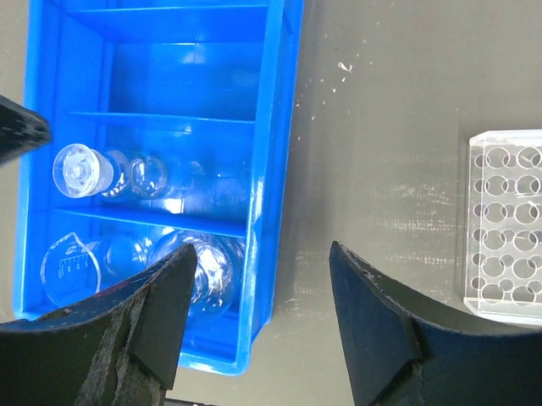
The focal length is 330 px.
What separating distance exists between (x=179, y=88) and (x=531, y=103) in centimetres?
29.3

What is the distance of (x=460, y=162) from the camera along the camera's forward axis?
0.858 feet

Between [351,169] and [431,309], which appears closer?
[431,309]

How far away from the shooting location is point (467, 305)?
0.864 ft

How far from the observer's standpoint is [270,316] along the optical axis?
0.984ft

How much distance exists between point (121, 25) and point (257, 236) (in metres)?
0.224

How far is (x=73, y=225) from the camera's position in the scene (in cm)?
29.6

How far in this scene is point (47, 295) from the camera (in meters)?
0.275

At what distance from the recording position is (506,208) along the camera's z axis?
0.254m

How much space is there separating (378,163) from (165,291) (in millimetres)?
221

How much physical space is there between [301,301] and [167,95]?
229 millimetres

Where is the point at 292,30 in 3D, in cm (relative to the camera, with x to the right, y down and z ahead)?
(1.7, -13.6, 25.5)

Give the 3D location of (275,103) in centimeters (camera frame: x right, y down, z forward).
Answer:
(0.3, -6.7, 21.7)

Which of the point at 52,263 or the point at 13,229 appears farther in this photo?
the point at 13,229

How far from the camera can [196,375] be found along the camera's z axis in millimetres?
320

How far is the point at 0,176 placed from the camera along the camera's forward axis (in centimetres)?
36.6

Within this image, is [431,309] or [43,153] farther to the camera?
[43,153]
